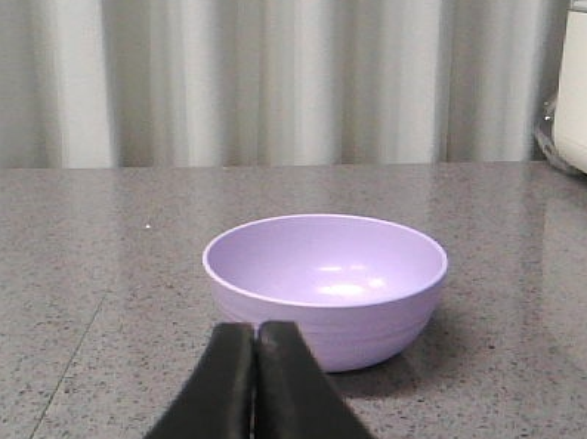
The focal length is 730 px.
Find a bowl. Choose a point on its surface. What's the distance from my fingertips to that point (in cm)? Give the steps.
Where the fingertips would meet: pixel (258, 377), depth: about 12.0 cm
Bowl: pixel (355, 278), depth: about 45.2 cm
Ahead = object depth - fingertip depth = 45.2 - 12.0 = 33.2 cm
Right of the fingertips: about 6.0 cm
Down from the fingertips: about 2.2 cm
Total distance = sqrt(ahead^2 + right^2 + down^2) = sqrt(33.2^2 + 6.0^2 + 2.2^2) = 33.8 cm
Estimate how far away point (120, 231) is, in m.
0.628
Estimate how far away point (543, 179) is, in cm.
74.2
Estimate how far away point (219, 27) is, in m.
0.801
